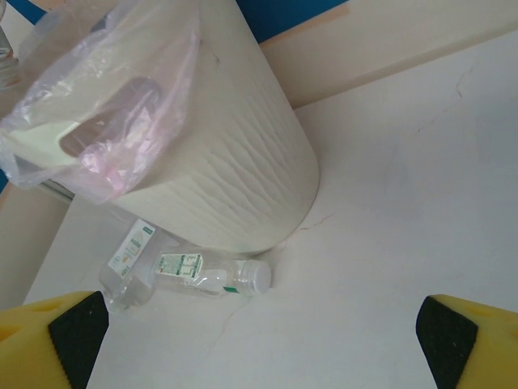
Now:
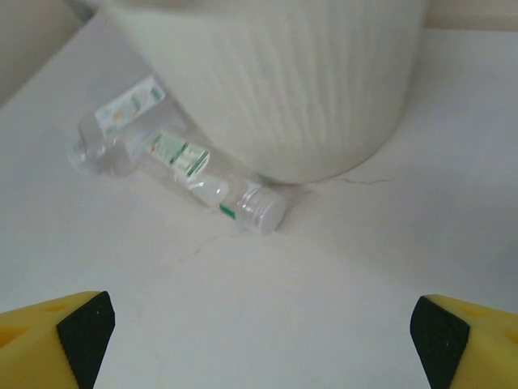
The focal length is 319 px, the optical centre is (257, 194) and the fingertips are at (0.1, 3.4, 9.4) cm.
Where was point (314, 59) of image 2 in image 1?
[235, 173]
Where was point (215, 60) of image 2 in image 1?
[178, 200]
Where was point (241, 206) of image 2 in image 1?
[238, 281]
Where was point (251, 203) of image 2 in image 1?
[243, 276]
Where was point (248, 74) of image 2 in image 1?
[201, 198]
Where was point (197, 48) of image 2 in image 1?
[164, 199]
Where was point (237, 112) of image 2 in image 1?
[205, 221]
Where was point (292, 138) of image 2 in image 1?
[249, 220]
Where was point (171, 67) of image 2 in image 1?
[153, 214]
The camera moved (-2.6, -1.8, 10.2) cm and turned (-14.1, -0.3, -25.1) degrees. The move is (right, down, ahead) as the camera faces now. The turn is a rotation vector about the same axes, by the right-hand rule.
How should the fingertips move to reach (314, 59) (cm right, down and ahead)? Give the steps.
Match in image 1: (235, 173)
Lens distortion: small
Corrected for the turn = (235, 173) rotated by (14.1, 0.3, 25.1) degrees = (265, 86)
Parallax in x = 265 - 314 = -49 px
Pixels from centre = 265 - 257 = 8 px
Depth = (focal length · move right - pixels from centre · move ahead) / parallax = (319 · (-2.6) - 8 · 10.2) / (-49) = (-829.4 - 81.6) / (-49) = -911 / (-49) = 18.6 cm
Right of the camera = (x - centre x) · depth / focal length = (314 - 257) · 18.6 / 319 = 3.3 cm
Down from the camera = (y - centre y) · depth / focal length = (59 - 194) · 18.6 / 319 = -7.9 cm
From the fingertips = (right, down, depth) - fingertips = (3.3, -7.9, 18.6) - (0.1, 3.4, 9.4) = (3.2, -11.3, 9.2) cm
Between the fingers? no
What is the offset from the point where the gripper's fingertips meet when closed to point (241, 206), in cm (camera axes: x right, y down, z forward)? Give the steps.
Match in image 1: (238, 281)
Lens distortion: small
Corrected for the turn = (238, 281) rotated by (14.1, 0.3, 25.1) degrees = (223, 188)
Parallax in x = 223 - 241 = -18 px
Pixels from centre = 223 - 257 = -34 px
Depth = (focal length · move right - pixels from centre · move ahead) / parallax = (319 · (-2.6) - (-34) · 10.2) / (-18) = (-829.4 - (-346.8)) / (-18) = -482.6 / (-18) = 26.8 cm
Right of the camera = (x - centre x) · depth / focal length = (241 - 257) · 26.8 / 319 = -1.3 cm
Down from the camera = (y - centre y) · depth / focal length = (206 - 194) · 26.8 / 319 = 1.0 cm
From the fingertips = (right, down, depth) - fingertips = (-1.3, 1.0, 26.8) - (0.1, 3.4, 9.4) = (-1.4, -2.4, 17.4) cm
Between the fingers? no
